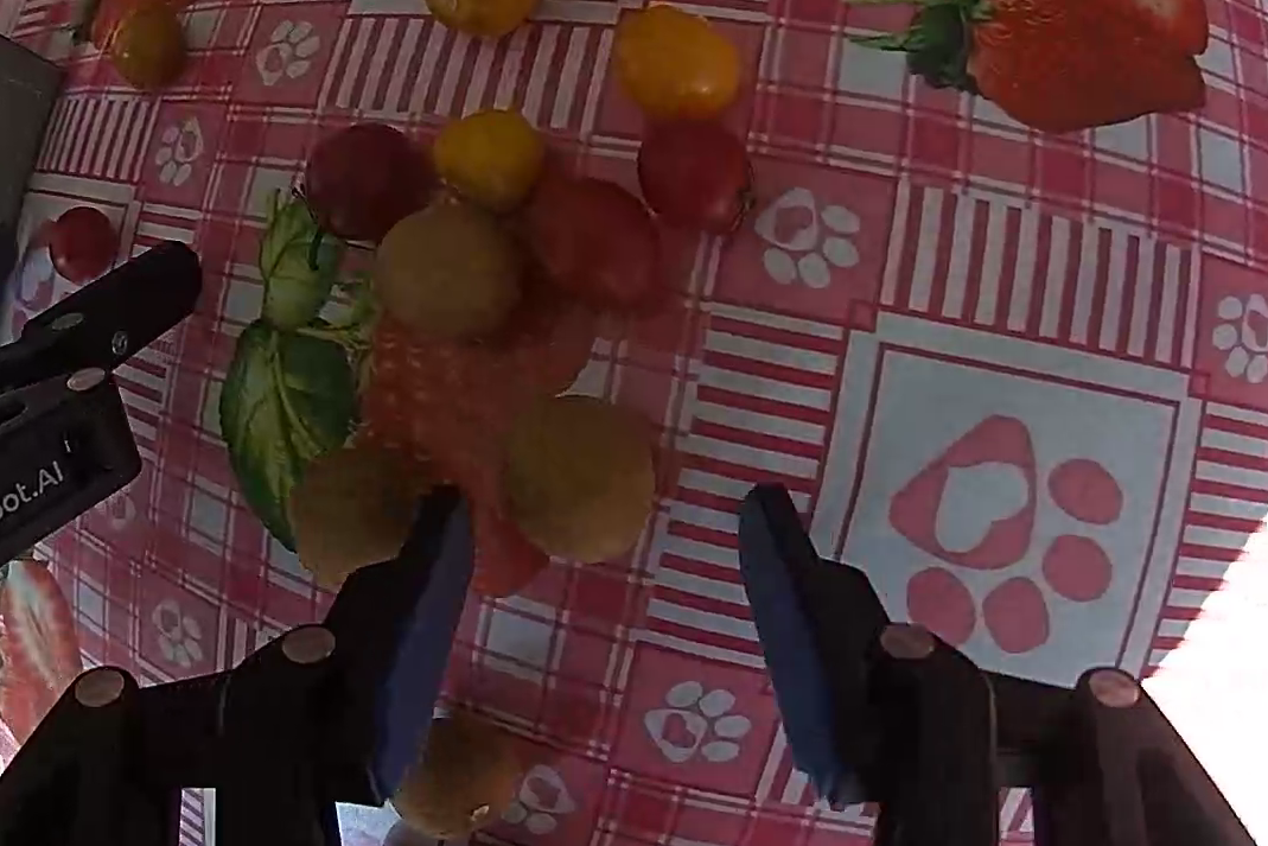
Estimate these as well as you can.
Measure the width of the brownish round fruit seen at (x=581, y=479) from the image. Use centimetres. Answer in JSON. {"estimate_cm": 2.5}
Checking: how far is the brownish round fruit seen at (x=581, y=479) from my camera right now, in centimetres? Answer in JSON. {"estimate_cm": 11.3}
